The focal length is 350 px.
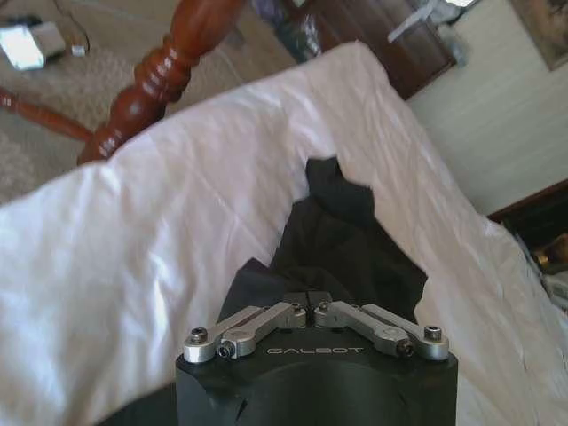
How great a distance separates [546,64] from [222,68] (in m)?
2.81

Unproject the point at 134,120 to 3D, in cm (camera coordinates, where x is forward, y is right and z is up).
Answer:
(75.9, -33.0, 21.2)

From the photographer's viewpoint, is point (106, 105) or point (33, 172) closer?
point (33, 172)

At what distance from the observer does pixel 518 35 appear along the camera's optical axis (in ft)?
9.53

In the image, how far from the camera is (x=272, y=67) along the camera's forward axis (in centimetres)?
234.3

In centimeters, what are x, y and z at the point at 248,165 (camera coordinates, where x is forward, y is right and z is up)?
(49.1, -5.3, 7.3)

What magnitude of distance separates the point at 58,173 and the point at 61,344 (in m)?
0.86

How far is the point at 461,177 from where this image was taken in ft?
11.87

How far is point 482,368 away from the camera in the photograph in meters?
0.77

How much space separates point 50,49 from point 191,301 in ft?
3.62

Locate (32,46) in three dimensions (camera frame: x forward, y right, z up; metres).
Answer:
(0.976, -0.712, 0.480)

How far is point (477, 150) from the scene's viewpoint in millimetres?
3451

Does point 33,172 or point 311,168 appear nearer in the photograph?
point 311,168

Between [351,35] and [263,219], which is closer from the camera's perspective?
[263,219]

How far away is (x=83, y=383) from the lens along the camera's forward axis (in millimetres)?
240

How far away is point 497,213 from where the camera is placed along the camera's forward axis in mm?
3612

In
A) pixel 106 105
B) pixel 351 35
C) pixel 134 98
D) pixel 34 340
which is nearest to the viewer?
pixel 34 340

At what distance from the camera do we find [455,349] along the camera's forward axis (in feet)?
2.42

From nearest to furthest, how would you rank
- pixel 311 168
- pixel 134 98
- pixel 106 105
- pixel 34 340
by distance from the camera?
1. pixel 34 340
2. pixel 311 168
3. pixel 134 98
4. pixel 106 105

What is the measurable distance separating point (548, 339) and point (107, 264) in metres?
1.35

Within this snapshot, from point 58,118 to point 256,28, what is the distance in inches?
76.69

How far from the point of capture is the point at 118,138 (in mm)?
806

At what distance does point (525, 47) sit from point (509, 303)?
2.72 meters
